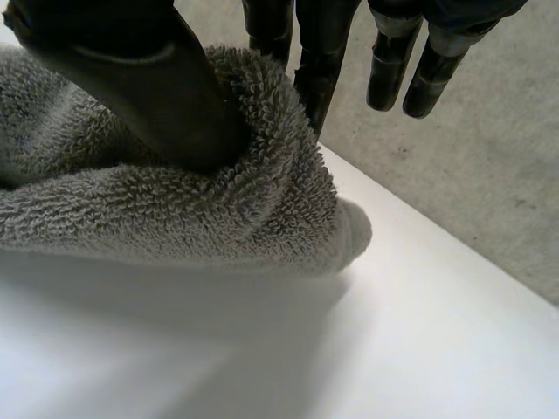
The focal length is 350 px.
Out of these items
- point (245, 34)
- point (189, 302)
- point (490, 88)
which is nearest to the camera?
point (189, 302)

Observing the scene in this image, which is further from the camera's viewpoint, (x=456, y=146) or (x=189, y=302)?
(x=456, y=146)

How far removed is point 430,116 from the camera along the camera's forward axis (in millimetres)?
599

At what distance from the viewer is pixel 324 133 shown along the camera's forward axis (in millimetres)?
712

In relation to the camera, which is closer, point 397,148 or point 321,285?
point 321,285

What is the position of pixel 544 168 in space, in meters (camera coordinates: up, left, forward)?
(0.058, -0.414, 0.526)

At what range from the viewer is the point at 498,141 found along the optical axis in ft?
1.81

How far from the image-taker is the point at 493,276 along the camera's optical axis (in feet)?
1.80

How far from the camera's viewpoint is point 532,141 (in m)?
0.53

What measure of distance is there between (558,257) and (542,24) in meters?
0.35

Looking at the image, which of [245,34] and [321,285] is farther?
[245,34]

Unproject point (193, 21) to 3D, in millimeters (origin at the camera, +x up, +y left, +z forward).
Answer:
(463, 207, 853)

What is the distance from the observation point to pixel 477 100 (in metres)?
0.56

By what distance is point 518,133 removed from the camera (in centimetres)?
53.6

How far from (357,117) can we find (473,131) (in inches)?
8.03

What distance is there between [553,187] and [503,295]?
0.606ft

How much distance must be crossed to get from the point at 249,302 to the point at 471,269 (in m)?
0.39

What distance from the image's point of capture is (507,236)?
0.57 metres

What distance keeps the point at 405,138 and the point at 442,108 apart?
0.08 metres

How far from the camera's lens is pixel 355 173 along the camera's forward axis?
65.3cm

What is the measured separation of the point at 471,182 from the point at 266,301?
0.43 meters

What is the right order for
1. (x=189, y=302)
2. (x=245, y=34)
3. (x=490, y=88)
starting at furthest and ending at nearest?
(x=245, y=34)
(x=490, y=88)
(x=189, y=302)

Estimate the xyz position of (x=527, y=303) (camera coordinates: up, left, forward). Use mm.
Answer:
(-148, -385, 521)
